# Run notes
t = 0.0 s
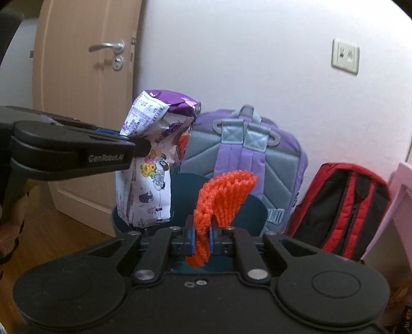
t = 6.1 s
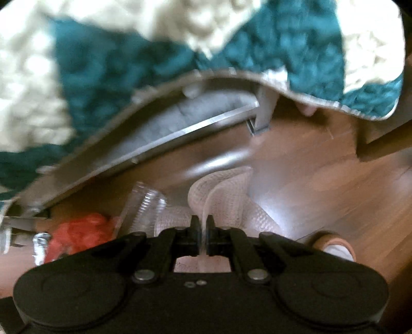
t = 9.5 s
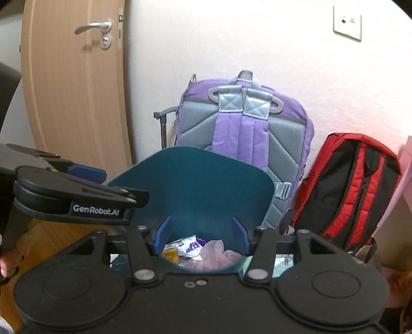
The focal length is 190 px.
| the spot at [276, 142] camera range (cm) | 35.6 |
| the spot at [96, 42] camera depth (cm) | 49.0 |
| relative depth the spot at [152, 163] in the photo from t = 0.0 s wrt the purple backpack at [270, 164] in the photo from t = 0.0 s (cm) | -19.3 |
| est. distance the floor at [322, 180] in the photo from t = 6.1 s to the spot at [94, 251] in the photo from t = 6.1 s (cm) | 35.7 |
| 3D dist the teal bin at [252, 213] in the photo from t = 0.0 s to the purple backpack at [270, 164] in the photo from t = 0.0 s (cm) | 11.3 |
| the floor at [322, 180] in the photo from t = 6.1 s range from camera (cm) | 30.4 |
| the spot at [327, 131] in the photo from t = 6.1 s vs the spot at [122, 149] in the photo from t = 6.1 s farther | spot at [327, 131] in the photo from t = 6.1 s |
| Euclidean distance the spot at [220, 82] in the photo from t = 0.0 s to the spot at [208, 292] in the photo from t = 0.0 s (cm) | 60.4 |
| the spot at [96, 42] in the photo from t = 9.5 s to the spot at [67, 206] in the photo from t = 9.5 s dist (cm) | 70.6 |
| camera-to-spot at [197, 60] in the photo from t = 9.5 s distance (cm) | 51.7 |
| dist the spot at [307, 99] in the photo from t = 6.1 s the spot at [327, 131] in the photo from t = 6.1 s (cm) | 20.7 |
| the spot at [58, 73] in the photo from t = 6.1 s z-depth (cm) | 7.4 |
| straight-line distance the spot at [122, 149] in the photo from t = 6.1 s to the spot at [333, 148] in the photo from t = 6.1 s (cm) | 37.6 |
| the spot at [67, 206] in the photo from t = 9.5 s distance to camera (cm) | 9.1 |
